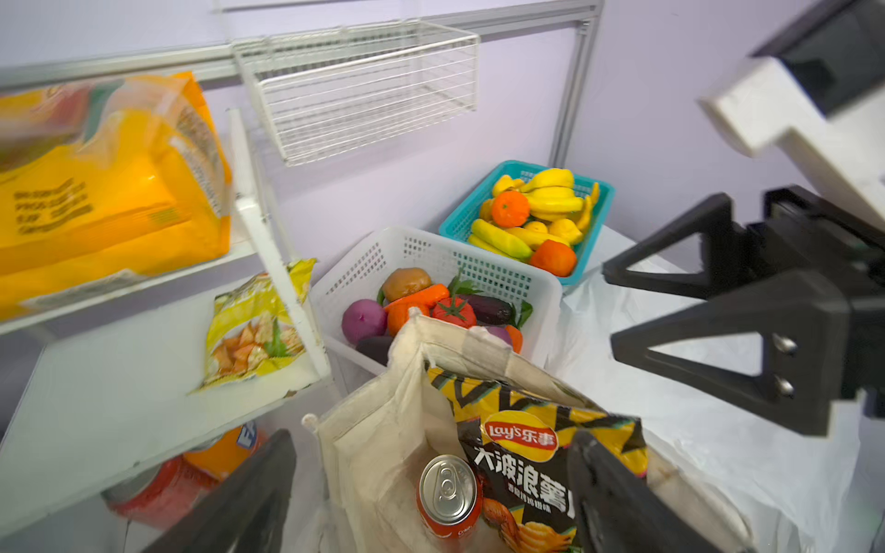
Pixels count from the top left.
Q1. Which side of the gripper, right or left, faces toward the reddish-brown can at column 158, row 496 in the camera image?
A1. Left.

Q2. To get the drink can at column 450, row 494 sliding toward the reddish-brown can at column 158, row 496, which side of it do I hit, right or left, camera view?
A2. Right.

